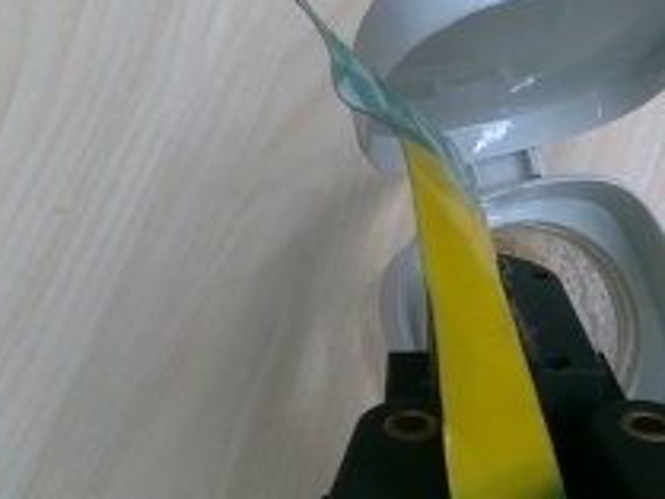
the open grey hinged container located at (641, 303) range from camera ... 7.0 in
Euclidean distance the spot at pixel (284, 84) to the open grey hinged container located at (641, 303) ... 6.6 in
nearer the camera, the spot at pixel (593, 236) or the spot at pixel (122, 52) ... The spot at pixel (593, 236)
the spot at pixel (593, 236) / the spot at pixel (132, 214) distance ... 6.8 in
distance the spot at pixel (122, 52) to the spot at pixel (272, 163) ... 2.9 in
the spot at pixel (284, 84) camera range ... 11.1 in
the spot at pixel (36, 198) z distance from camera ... 10.8 in
